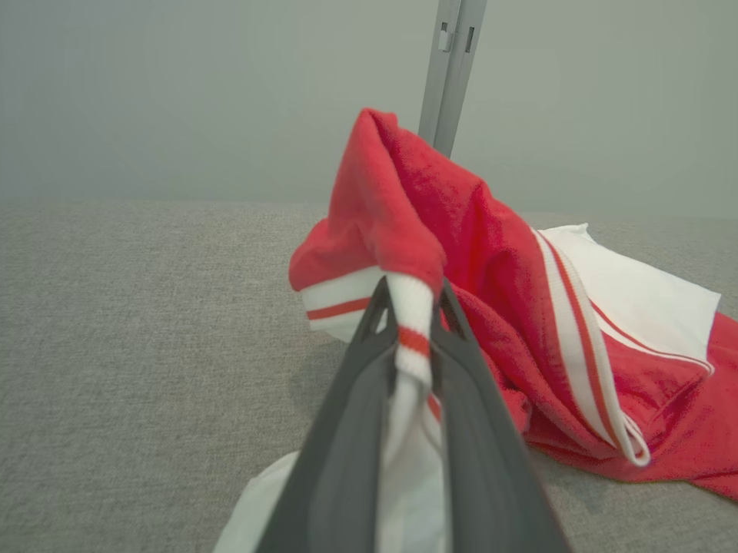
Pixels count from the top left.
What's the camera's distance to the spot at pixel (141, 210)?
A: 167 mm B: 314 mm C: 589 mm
B: 314 mm

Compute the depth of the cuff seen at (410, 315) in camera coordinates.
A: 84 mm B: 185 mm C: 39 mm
A: 84 mm

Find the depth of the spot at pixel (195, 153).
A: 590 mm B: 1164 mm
A: 590 mm

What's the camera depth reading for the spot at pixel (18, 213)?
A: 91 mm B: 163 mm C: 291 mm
C: 291 mm

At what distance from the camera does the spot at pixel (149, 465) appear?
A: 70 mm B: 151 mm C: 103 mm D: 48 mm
B: 151 mm

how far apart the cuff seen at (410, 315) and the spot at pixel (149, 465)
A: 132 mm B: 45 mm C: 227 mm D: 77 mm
A: 132 mm

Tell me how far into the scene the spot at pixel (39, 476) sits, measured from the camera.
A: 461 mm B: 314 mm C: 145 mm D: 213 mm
C: 145 mm

